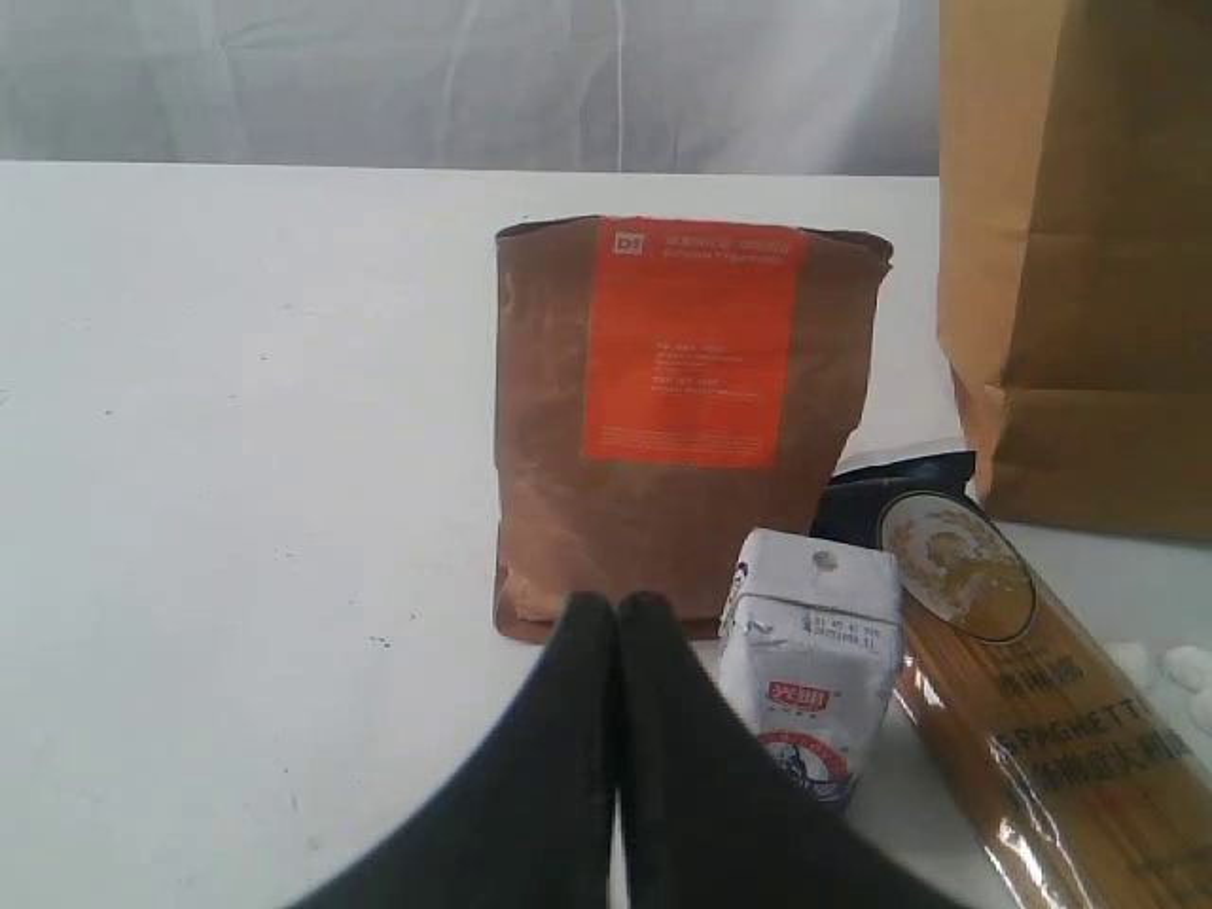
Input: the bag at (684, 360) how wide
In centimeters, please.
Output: 11.9
